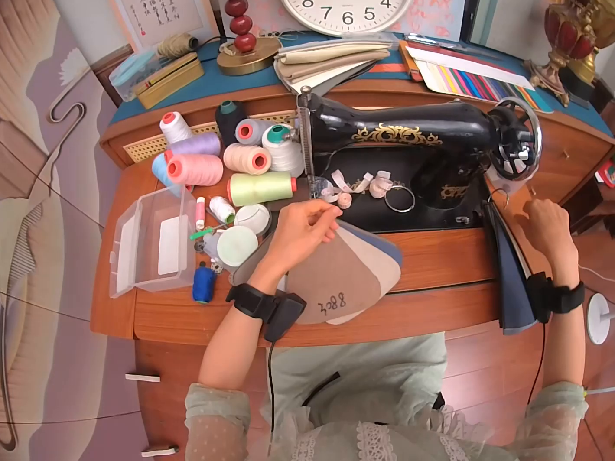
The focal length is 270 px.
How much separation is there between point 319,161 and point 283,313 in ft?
0.714

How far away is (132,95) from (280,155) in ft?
1.591

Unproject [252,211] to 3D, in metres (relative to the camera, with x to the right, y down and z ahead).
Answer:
(-0.093, -0.033, 0.443)

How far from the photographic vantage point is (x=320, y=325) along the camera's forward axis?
13.88 inches

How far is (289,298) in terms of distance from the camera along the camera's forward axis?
32.6 centimetres

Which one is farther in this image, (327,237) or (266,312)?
(327,237)

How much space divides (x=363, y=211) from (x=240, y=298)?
288 millimetres

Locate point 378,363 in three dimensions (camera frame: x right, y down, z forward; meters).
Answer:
(0.166, 0.310, 0.553)

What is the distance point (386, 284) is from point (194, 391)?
11.98 inches

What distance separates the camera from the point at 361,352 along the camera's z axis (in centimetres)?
57.8

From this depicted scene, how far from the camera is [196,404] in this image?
0.254 m

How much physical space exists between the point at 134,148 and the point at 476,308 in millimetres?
792

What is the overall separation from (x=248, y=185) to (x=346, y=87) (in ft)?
0.802

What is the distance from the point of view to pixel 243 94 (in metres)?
0.451

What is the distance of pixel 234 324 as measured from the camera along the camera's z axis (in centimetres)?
31.2

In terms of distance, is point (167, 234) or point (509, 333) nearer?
point (509, 333)

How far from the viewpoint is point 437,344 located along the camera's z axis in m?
0.535

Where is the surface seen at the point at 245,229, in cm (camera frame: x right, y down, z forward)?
(-9.6, -0.2, 40.6)

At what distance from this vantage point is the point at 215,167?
1.461 ft

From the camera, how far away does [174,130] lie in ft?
1.439
